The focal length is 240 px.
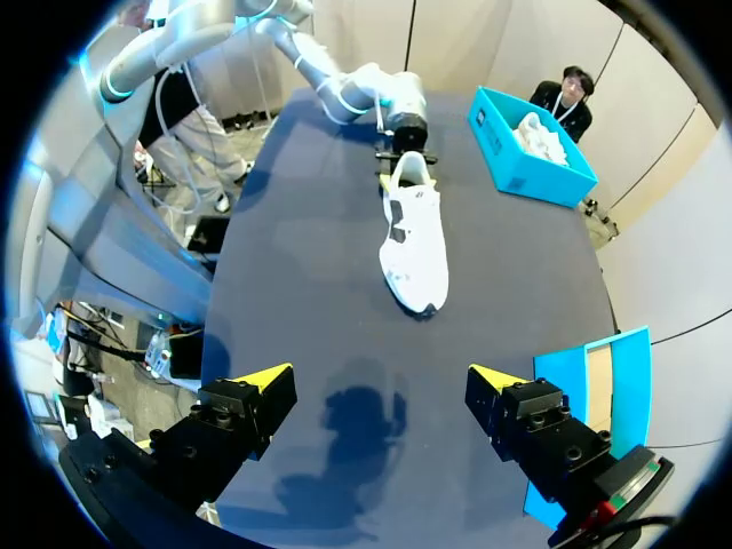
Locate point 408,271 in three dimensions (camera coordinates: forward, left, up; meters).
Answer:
(0.375, -0.042, 0.015)

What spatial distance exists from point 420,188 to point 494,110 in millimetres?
399

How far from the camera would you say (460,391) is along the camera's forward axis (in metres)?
0.37

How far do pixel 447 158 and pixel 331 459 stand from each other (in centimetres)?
72.0

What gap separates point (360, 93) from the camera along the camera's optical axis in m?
0.43

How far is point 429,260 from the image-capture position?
37.1 cm

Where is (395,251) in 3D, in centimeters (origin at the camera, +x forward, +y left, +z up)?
(39.7, -2.2, 5.0)

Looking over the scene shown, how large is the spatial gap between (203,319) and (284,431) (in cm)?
68.8

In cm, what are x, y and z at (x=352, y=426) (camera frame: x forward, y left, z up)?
(33.9, 4.7, -23.5)

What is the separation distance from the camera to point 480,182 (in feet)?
1.78

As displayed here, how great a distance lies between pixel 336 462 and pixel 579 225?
842mm

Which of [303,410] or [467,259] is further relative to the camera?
[467,259]

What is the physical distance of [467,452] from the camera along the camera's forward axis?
0.33 m

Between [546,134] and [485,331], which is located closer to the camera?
[485,331]

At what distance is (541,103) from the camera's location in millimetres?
1056

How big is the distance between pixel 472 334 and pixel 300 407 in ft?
1.07

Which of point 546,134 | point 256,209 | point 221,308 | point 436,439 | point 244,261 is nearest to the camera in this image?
point 436,439

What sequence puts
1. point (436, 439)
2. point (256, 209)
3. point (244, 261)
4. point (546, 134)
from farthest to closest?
point (546, 134)
point (256, 209)
point (244, 261)
point (436, 439)

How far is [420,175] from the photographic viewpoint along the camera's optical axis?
1.419ft

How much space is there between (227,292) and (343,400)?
0.991ft

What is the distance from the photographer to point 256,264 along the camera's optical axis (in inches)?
16.88

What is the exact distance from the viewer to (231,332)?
0.38 metres

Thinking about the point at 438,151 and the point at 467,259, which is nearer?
the point at 467,259
